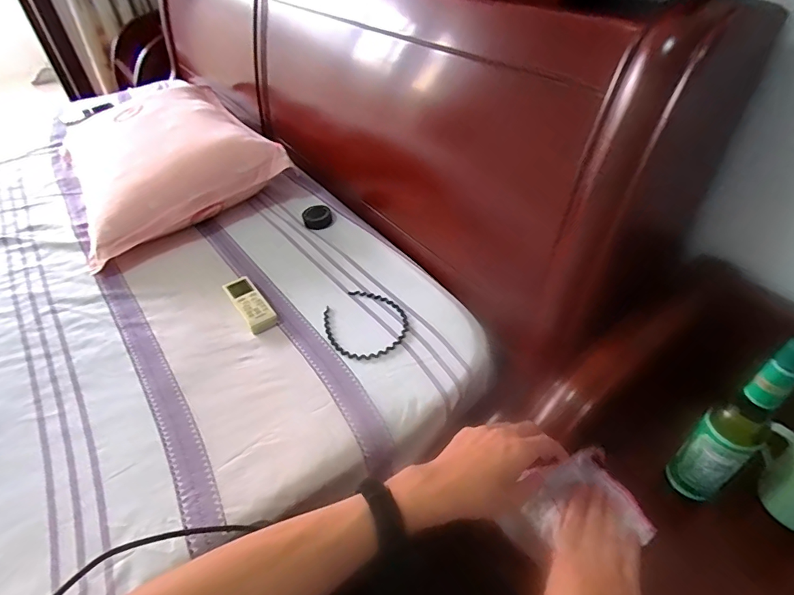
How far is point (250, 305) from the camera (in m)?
0.709
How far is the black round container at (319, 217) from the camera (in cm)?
90.2
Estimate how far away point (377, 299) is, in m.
0.679
